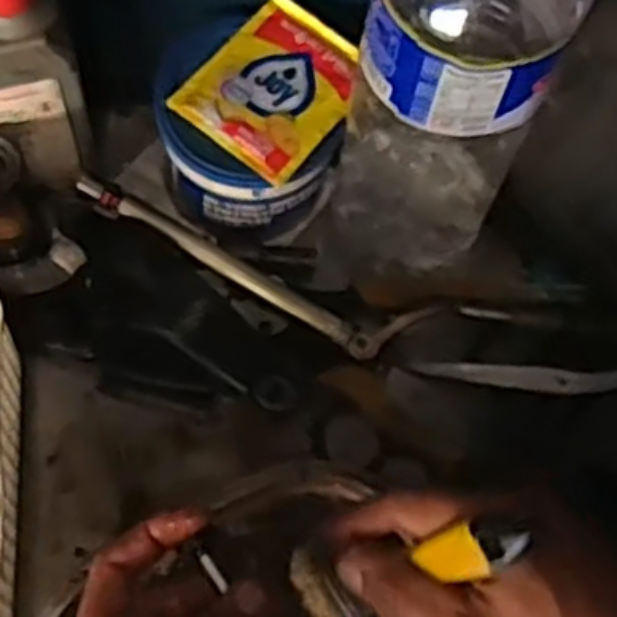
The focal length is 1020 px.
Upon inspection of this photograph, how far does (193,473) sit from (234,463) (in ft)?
0.08

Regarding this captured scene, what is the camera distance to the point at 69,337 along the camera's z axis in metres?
0.57

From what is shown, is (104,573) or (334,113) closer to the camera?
(104,573)

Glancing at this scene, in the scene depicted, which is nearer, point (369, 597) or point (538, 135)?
point (369, 597)

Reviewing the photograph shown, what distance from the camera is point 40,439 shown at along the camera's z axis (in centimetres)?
58.5

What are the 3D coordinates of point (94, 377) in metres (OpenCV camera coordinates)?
(-0.123, 0.039, 0.589)

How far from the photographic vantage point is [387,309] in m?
0.60

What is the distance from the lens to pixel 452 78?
0.42 m

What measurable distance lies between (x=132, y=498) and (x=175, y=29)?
0.27 meters

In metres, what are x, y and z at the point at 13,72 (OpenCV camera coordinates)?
(-0.148, -0.118, 0.499)

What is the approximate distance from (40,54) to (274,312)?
199mm

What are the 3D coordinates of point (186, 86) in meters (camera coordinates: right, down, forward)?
(-0.066, -0.120, 0.545)

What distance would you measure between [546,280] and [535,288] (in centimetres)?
1.2

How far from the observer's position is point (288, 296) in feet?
1.92

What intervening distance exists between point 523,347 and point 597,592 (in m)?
0.20

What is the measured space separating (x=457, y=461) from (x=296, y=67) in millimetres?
232

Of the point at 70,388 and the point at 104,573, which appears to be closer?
the point at 104,573

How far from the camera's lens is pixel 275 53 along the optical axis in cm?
55.8

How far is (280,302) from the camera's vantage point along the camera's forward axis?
1.922 feet

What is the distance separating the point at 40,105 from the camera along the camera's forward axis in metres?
0.53

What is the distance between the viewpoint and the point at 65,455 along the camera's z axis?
0.58 meters
